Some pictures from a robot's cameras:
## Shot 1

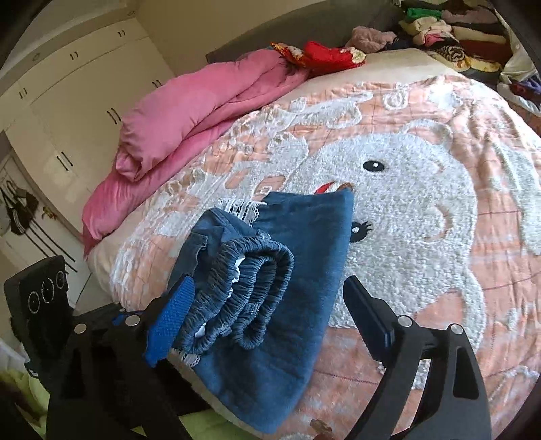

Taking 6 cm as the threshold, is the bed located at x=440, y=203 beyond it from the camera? Yep.
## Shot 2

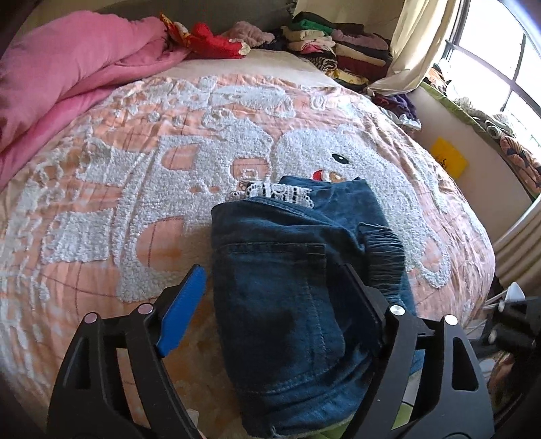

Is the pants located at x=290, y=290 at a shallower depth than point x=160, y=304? Nope.
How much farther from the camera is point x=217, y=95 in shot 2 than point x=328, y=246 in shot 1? 22.6 cm.
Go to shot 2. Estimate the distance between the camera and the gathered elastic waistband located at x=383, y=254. About 13.2 cm.
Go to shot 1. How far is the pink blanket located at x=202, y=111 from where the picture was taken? About 58.9 cm.
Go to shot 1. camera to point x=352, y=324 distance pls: About 14.1 cm.
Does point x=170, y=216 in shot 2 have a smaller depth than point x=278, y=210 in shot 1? Yep.
